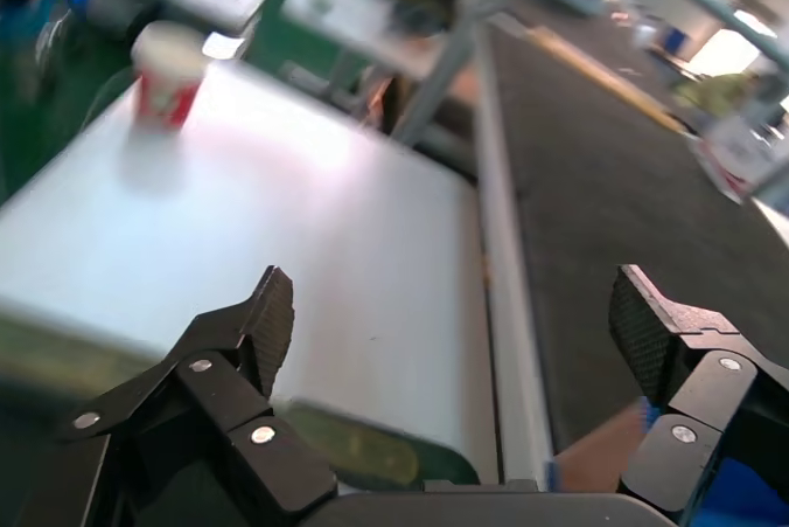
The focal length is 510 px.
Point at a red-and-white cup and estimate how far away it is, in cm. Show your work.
Location: (166, 78)
Opposite edges: (138, 77), (204, 73)
Span in the image = √((204 − 138)² + (77 − 73)²) = 66 px
Actual span ≈ 7.6 cm
Distance = focal length × actual span / span in the image = 510 × 7.6 / 66 = 58.7 cm
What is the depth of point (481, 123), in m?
0.647
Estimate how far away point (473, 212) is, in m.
0.881
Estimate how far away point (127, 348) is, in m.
0.414
